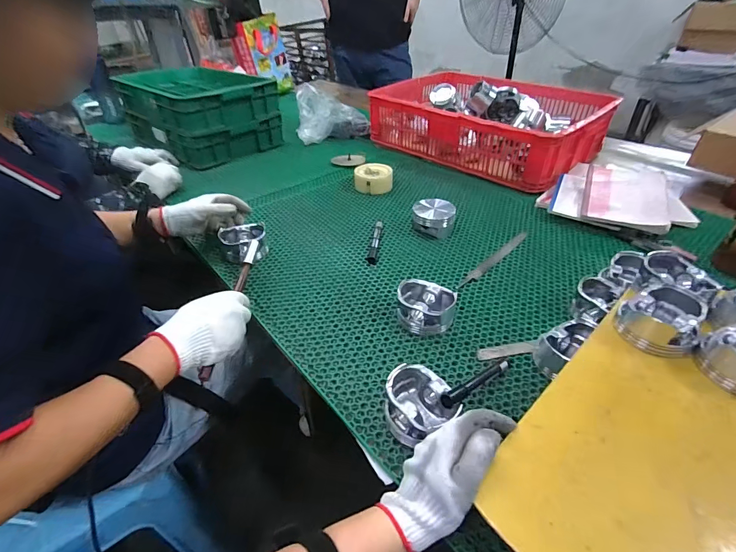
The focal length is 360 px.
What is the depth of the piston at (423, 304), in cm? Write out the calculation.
Edges: (397, 307), (456, 307)
Physical span parallel to the image plane ≈ 9.1 cm
Span in the image = 456 - 397 = 59 px
Depth = focal length * physical span / span in the image = 360 * 9.1 / 59 = 55.5 cm
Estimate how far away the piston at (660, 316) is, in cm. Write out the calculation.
Edges: (613, 320), (704, 320)
Physical span parallel to the image plane ≈ 11.2 cm
Span in the image = 704 - 613 = 91 px
Depth = focal length * physical span / span in the image = 360 * 11.2 / 91 = 44.3 cm
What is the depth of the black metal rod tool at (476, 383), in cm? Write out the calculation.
Edges: (441, 404), (509, 364)
Physical span parallel to the image plane ≈ 9.7 cm
Span in the image = sqrt((509 - 441)^2 + (404 - 364)^2) = 79 px
Depth = focal length * physical span / span in the image = 360 * 9.7 / 79 = 44.2 cm
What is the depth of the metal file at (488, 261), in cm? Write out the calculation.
Edges: (457, 288), (527, 233)
Physical span parallel to the image plane ≈ 16.9 cm
Span in the image = sqrt((527 - 457)^2 + (288 - 233)^2) = 89 px
Depth = focal length * physical span / span in the image = 360 * 16.9 / 89 = 68.4 cm
